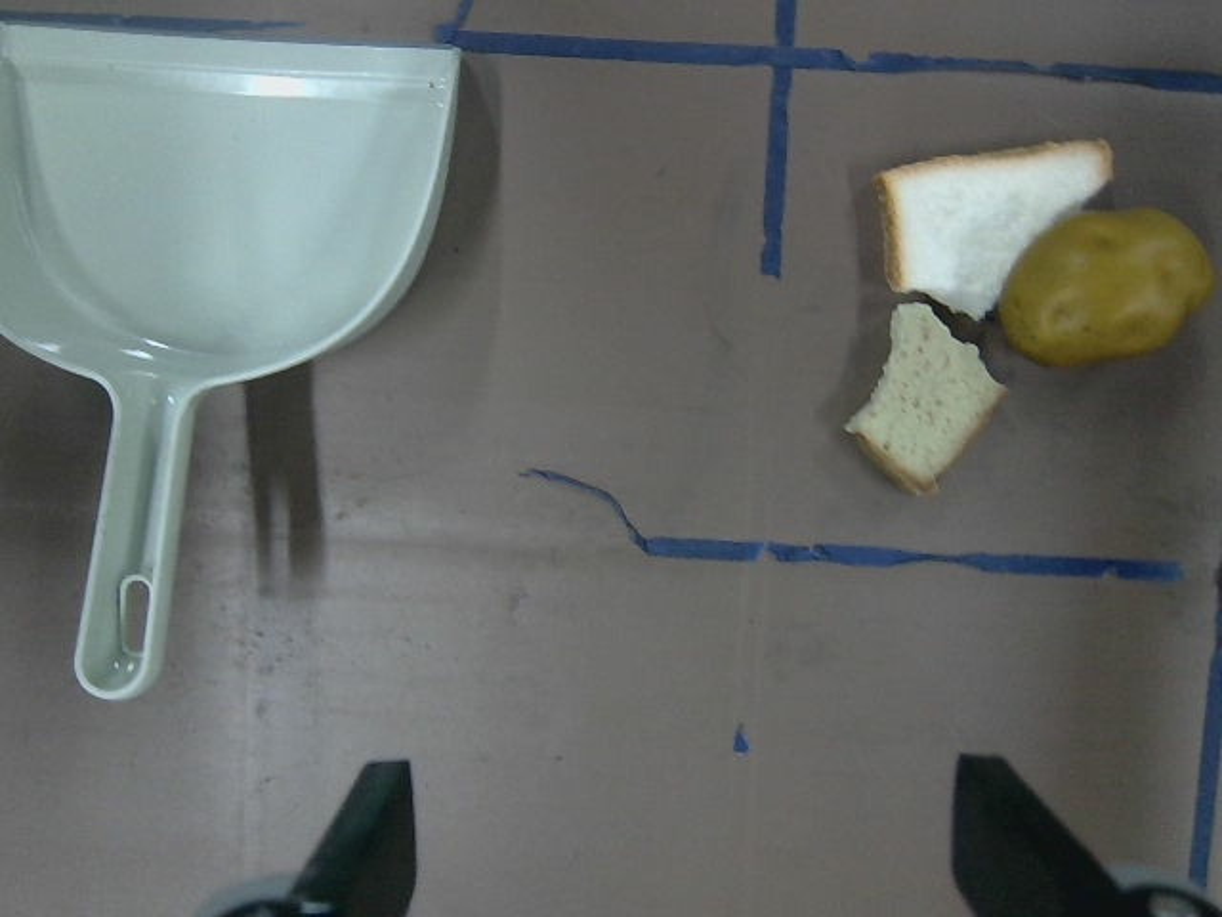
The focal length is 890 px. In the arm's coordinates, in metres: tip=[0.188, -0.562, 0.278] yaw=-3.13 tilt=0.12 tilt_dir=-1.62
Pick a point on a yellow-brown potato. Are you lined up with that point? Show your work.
Yellow-brown potato: at (1104, 287)
Spot straight below the gripper: (638, 578)
Error right in the image ≈ 0.202 m
Error up in the image ≈ 0.129 m
Image right, in the arm's axes = (cos(yaw), sin(yaw)) = (cos(-3.13), sin(-3.13)) = (-1.000, -0.012)
Image up, in the arm's axes = (-sin(yaw), cos(yaw)) = (0.012, -1.000)
Move = error right × image right + error up × image up = 0.202 × (-1.000, -0.012) + 0.129 × (0.012, -1.000) = (-0.200, -0.131) m
New position = tip + move = (0.188, -0.562) + (-0.200, -0.131) = (-0.012, -0.693) m
Distance to move = √((-0.200)² + (-0.131)²) = 0.239 m
Lined up (within 0.02 m)? 0.239 ≥ 0.02, so no
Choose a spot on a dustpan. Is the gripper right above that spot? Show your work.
Dustpan: at (218, 201)
Spot straight below the gripper: (638, 578)
Error right in the image ≈ -0.200 m
Error up in the image ≈ 0.187 m
Image right, in the arm's axes = (cos(yaw), sin(yaw)) = (cos(-3.13), sin(-3.13)) = (-1.000, -0.012)
Image up, in the arm's axes = (-sin(yaw), cos(yaw)) = (0.012, -1.000)
Move = error right × image right + error up × image up = -0.200 × (-1.000, -0.012) + 0.187 × (0.012, -1.000) = (0.202, -0.185) m
New position = tip + move = (0.188, -0.562) + (0.202, -0.185) = (0.390, -0.747) m
Distance to move = √(0.202² + (-0.185)²) = 0.274 m
Lined up (within 0.02 m)? 0.274 ≥ 0.02, so no
